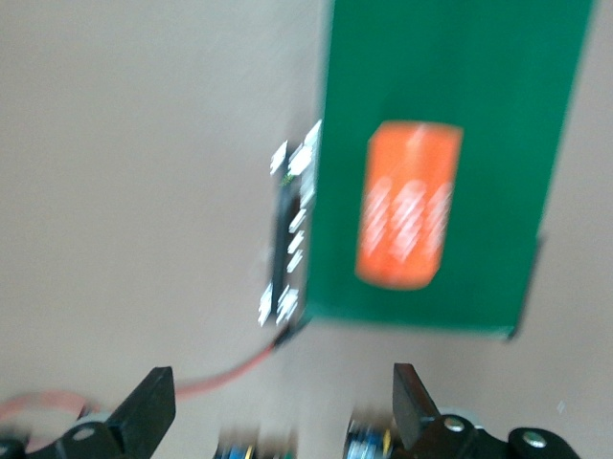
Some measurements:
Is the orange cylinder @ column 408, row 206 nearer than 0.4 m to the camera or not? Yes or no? Yes
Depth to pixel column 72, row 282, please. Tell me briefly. About 0.330 m.
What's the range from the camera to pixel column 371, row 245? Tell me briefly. Somewhere near 0.217 m.
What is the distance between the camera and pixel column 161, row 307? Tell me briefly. 0.333 m.
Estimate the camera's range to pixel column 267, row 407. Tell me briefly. 0.356 m.
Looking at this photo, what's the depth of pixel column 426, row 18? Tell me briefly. Around 0.203 m.
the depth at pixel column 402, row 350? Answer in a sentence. The depth is 0.336 m.
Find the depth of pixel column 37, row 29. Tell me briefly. Close to 0.278 m.
